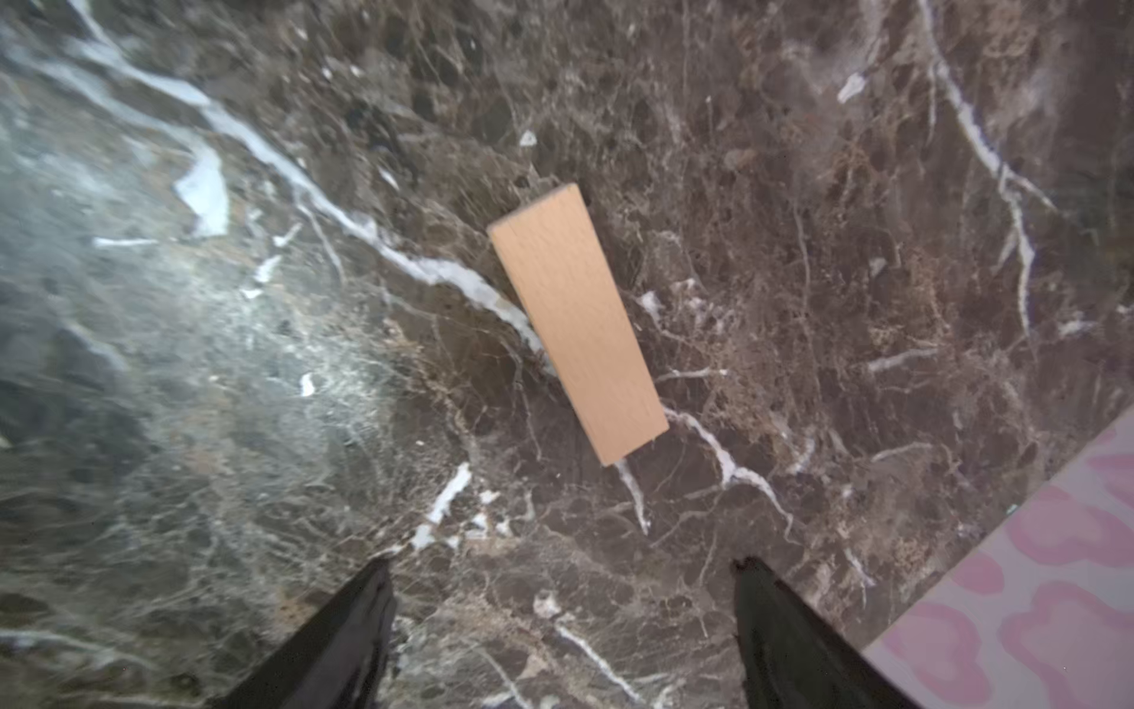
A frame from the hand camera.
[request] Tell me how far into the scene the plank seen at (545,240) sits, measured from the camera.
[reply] 0.118 m
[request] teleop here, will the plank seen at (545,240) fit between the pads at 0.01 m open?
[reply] no
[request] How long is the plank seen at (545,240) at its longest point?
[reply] 0.088 m
